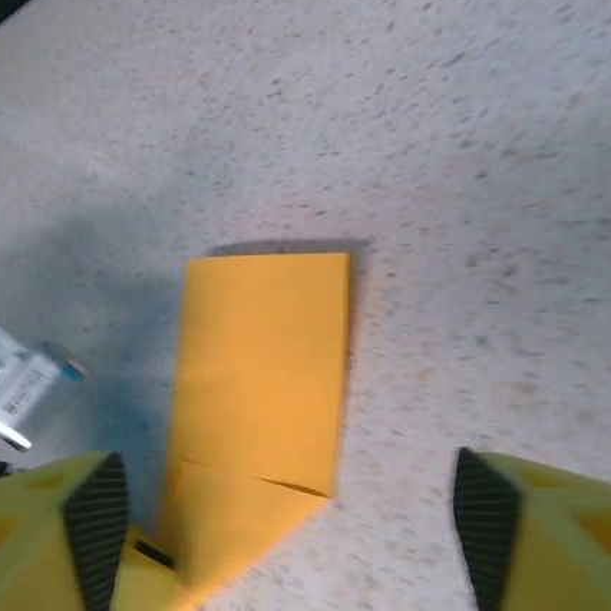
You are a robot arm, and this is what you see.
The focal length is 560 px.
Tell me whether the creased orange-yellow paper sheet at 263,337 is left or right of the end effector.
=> Left.
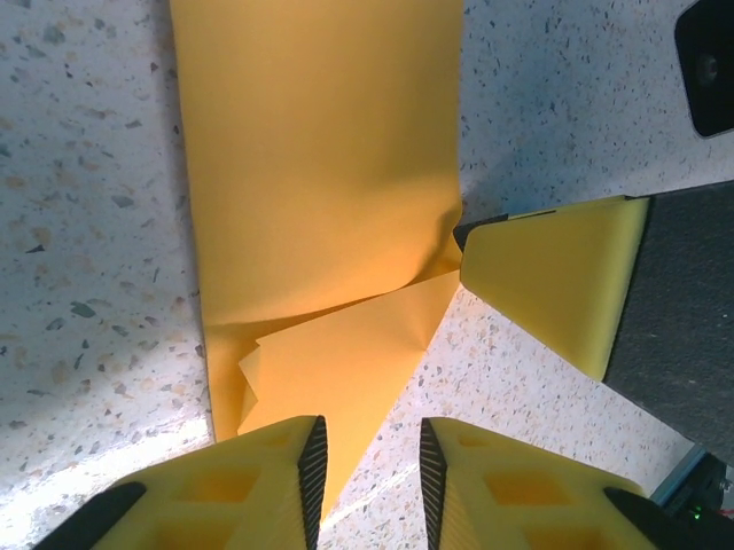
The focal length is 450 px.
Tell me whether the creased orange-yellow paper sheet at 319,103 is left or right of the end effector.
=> Left.
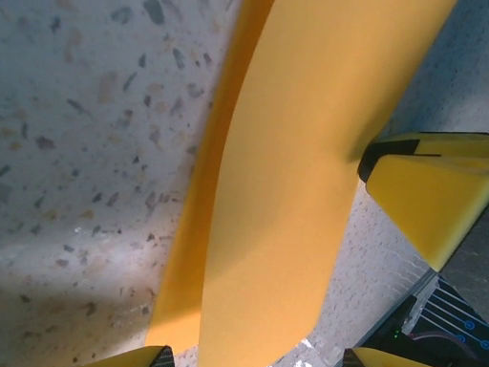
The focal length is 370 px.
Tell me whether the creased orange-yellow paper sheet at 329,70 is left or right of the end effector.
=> Right.
